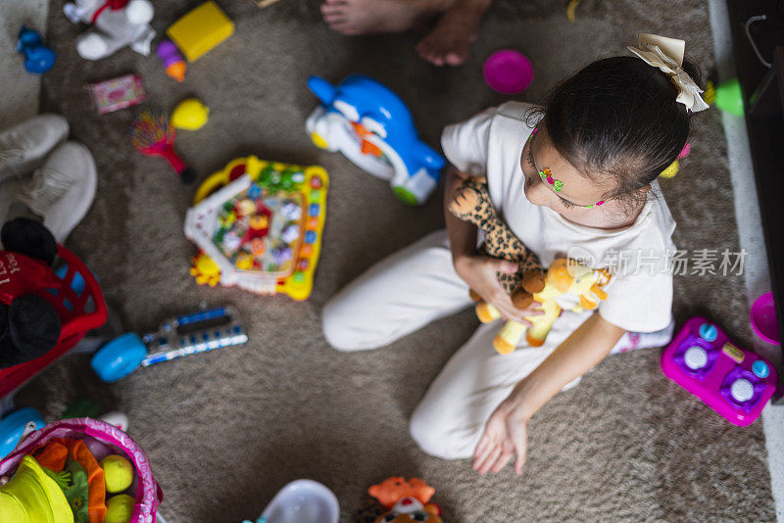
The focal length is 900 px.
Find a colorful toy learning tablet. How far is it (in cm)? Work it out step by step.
Pixel: (260, 226)
Edge pixels: (195, 276), (326, 173)
Size in the image = sqrt((326 - 195)^2 + (276 - 173)^2) = 167 px
True size: about 26.8 cm
Distance = focal length * true size / size in the image = 900 * 26.8 / 167 = 144.4 cm
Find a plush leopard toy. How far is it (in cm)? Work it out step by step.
Pixel: (499, 247)
Edge pixels: (467, 180), (513, 349)
Size in the image = sqrt((513 - 467)^2 + (349 - 180)^2) = 175 px
True size: about 22.6 cm
Distance = focal length * true size / size in the image = 900 * 22.6 / 175 = 116.2 cm
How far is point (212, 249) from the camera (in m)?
1.418
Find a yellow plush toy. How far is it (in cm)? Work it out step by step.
Pixel: (547, 297)
Edge pixels: (493, 343), (604, 269)
Size in the image = sqrt((604 - 493)^2 + (343 - 269)^2) = 133 px
True size: about 16.5 cm
Distance = focal length * true size / size in the image = 900 * 16.5 / 133 = 111.7 cm
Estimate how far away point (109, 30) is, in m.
1.539
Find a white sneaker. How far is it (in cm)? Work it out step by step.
Pixel: (62, 189)
Edge pixels: (48, 228), (78, 143)
Size in the image = sqrt((78 - 48)^2 + (228 - 143)^2) = 90 px
True size: about 14.6 cm
Distance = focal length * true size / size in the image = 900 * 14.6 / 90 = 146.0 cm
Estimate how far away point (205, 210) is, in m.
1.434
